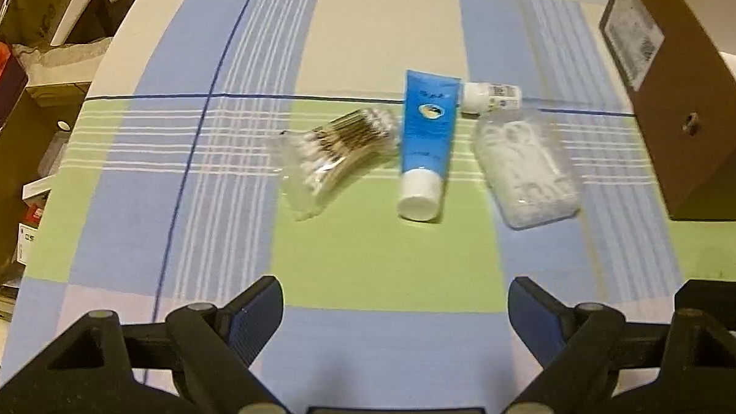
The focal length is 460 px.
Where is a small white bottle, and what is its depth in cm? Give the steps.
Position in the image: (480, 98)
Opposite edges: (461, 98), (521, 98)
Span in pixels = 521 - 461 = 60 px
True span ≈ 4.7 cm
Depth = focal length · true span / span in pixels = 460 · 4.7 / 60 = 36.0 cm
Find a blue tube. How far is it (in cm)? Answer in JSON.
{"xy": [432, 95], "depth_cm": 35.6}
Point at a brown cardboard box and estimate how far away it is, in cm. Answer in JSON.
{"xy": [695, 35], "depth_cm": 27.7}
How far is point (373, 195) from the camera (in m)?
0.31
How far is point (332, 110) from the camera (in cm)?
34.9
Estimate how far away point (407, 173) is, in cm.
29.3
